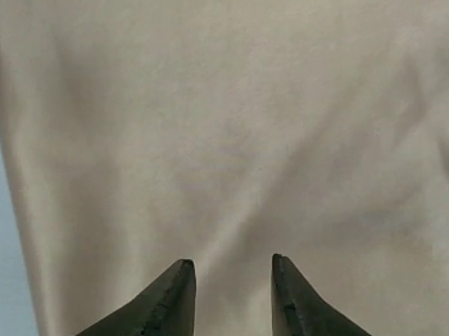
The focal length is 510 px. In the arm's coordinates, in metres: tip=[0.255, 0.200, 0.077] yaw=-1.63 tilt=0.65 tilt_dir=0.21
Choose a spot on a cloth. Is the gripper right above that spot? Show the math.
Cloth: pixel (394, 91)
Going straight down, the gripper lands at: (263, 221)
Offset right in the image: about 0.047 m
Offset up in the image: about 0.050 m
Image right, in the arm's axes = (cos(yaw), sin(yaw)) = (cos(-1.63), sin(-1.63)) = (-0.059, -0.998)
Image up, in the arm's axes = (-sin(yaw), cos(yaw)) = (0.998, -0.059)
Move = offset right * image right + offset up * image up = 0.047 * (-0.059, -0.998) + 0.050 * (0.998, -0.059) = (0.047, -0.050) m
New position = tip + move = (0.255, 0.200) + (0.047, -0.050) = (0.302, 0.150) m
Distance to move = sqrt(0.047^2 + (-0.050)^2) = 0.069 m
Lined up (within 0.02 m)? 0.069 >= 0.02, so no
